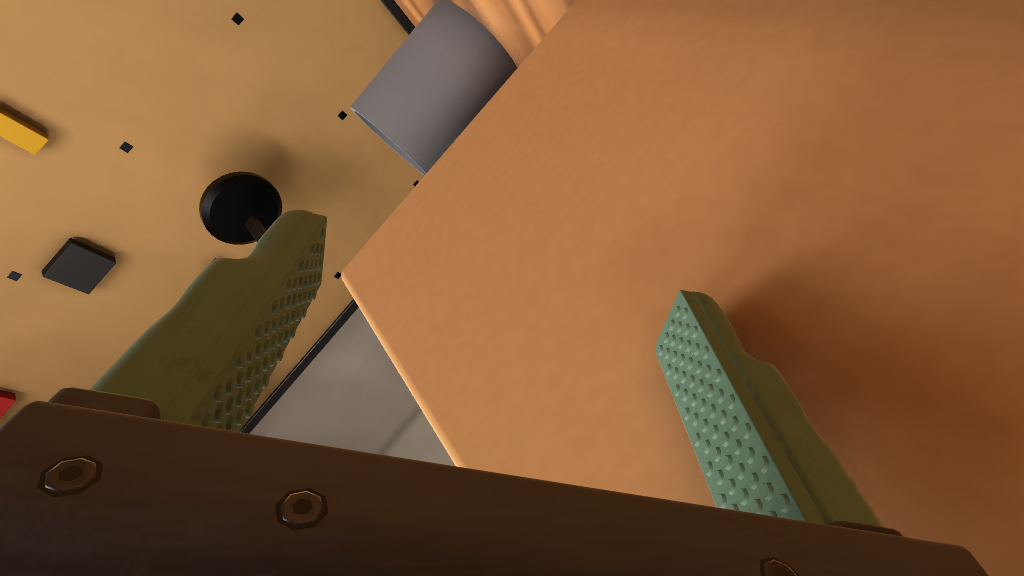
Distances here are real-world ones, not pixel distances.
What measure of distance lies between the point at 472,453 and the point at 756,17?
7.62 inches

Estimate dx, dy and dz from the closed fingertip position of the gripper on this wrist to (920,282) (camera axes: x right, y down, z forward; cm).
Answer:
(9.8, -0.1, -1.7)

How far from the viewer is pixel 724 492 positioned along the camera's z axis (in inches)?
4.48

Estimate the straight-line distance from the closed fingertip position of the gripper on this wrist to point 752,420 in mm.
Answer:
69

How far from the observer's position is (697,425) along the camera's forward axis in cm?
13.0

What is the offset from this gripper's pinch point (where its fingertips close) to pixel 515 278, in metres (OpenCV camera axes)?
(0.004, -0.003, 0.077)

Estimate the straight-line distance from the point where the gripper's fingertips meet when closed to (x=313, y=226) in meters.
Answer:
0.049

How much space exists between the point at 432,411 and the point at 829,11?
0.653ft

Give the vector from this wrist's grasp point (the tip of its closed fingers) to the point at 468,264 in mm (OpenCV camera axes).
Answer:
(-16, -10, 102)

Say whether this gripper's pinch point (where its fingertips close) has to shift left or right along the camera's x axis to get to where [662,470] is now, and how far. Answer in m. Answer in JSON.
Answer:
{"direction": "right", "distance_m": 0.041}

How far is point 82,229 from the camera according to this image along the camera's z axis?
1585mm

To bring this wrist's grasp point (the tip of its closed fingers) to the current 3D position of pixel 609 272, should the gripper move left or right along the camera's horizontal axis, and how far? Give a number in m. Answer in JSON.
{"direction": "right", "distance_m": 0.036}

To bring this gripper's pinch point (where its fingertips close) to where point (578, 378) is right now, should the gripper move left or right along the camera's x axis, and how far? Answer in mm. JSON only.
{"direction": "right", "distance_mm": 23}

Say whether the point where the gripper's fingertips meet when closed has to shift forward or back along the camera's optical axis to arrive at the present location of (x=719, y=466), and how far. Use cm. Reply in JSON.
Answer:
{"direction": "back", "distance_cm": 3.5}

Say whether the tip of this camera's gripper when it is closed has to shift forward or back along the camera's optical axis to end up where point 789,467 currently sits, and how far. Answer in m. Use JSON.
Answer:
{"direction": "back", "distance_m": 0.053}

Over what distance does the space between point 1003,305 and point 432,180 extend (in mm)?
254

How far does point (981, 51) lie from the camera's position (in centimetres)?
15.8

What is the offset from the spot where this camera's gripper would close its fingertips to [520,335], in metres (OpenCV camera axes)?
(0.006, 0.018, 0.057)

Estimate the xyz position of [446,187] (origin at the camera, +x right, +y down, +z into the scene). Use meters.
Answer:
(-0.034, -0.053, 0.306)

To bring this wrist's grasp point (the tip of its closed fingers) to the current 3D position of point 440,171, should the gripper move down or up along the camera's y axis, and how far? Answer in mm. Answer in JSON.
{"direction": "up", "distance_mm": 63}
